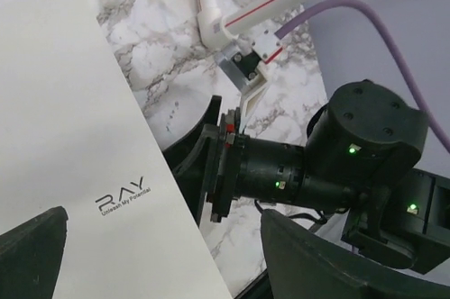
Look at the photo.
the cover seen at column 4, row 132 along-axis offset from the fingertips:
93 mm.
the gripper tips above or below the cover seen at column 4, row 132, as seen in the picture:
Below.
